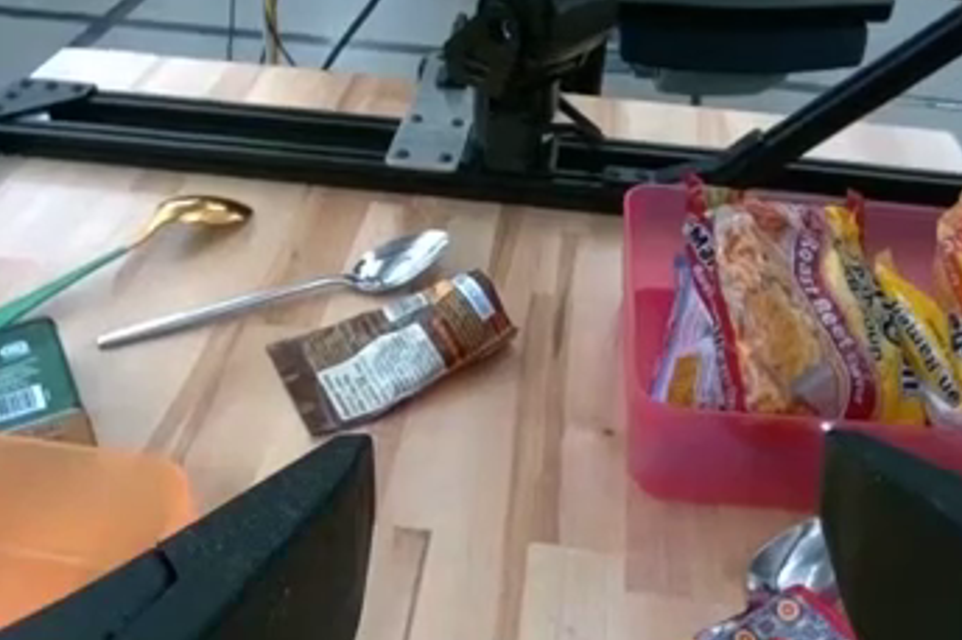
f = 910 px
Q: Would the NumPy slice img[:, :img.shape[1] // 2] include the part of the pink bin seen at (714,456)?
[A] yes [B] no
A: B
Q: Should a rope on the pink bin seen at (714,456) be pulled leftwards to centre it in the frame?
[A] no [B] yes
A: B
